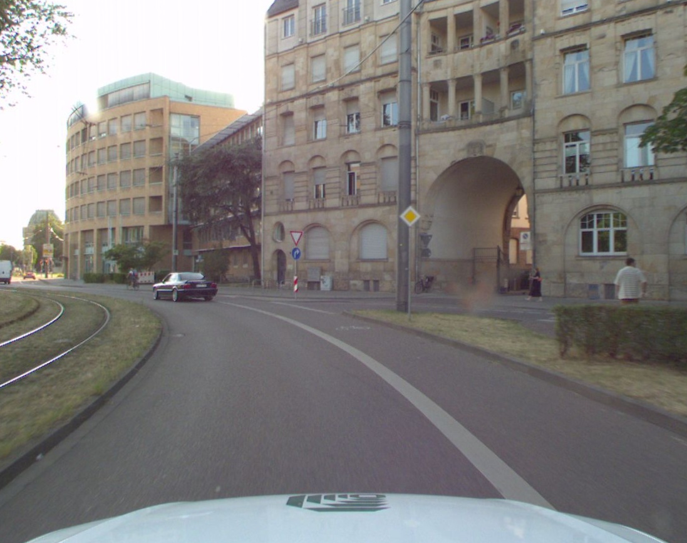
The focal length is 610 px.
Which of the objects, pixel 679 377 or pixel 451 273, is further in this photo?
pixel 451 273

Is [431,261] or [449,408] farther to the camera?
[431,261]

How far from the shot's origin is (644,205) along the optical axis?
28.7m

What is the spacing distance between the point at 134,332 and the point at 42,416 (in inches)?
322

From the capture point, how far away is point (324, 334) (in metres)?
13.9

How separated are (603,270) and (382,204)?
538 inches

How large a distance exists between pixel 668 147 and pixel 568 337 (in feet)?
23.0

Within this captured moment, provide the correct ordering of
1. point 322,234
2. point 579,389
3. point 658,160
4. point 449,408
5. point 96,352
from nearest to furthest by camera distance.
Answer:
point 449,408
point 579,389
point 96,352
point 658,160
point 322,234

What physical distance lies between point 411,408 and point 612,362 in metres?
3.51

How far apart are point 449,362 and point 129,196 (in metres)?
72.7

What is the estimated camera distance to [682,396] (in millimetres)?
6303

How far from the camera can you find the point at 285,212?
4355 cm

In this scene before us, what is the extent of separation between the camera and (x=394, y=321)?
1534 centimetres

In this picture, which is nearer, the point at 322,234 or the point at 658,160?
the point at 658,160

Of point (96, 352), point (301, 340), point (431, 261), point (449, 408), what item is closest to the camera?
point (449, 408)

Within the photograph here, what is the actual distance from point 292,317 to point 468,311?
22.3 feet

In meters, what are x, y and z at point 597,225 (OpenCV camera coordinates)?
(12.60, -2.27, 30.56)

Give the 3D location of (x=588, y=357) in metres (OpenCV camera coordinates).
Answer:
(3.56, 1.23, 8.95)

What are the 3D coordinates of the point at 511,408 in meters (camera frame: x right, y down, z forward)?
(1.82, 1.46, 6.66)

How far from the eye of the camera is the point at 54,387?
7326mm

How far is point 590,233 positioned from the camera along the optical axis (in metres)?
36.4

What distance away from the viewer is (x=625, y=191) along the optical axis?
2928cm

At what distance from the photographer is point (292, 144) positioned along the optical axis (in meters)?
43.2
